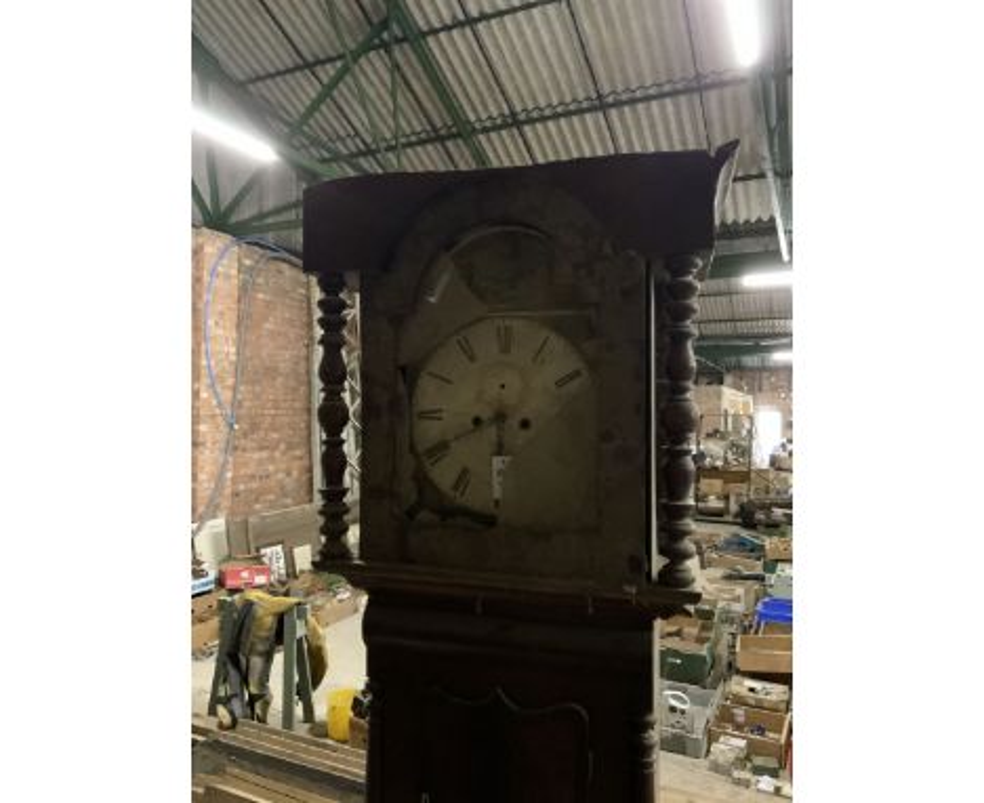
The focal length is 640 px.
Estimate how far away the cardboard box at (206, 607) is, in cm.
528.9
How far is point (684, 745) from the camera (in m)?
3.523
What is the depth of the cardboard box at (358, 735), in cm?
348.9
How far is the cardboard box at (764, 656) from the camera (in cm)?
446.9
